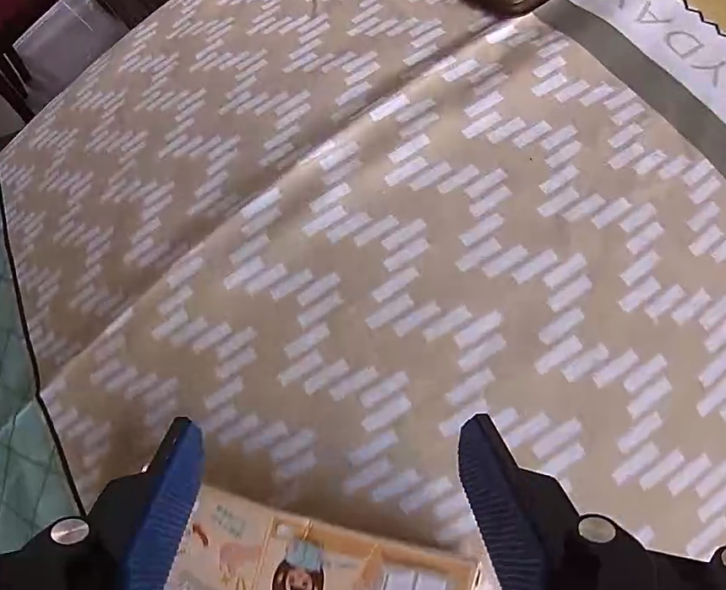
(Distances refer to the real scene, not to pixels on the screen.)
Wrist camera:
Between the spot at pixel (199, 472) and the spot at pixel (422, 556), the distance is 64 mm.
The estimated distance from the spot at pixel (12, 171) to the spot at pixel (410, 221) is 238 mm.
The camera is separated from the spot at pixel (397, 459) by 152 mm.
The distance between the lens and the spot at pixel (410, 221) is 178 mm.
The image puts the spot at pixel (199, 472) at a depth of 110 mm.
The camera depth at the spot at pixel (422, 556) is 127 mm.
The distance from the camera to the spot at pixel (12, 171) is 251 mm.
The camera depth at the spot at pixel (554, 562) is 70 mm.
